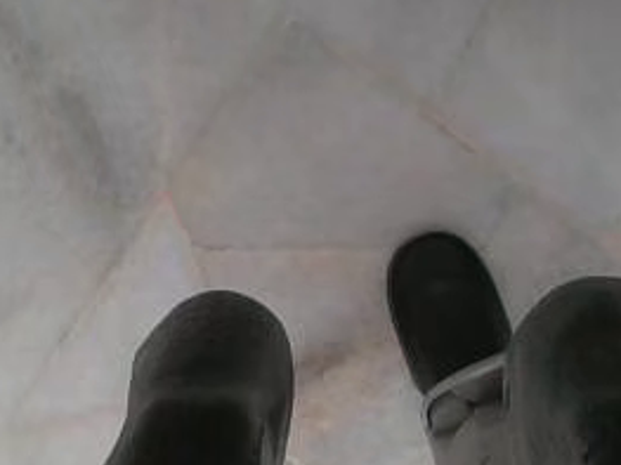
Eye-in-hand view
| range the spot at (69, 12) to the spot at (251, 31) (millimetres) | 114 |
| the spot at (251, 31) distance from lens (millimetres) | 610 |
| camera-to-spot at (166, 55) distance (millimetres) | 614 |
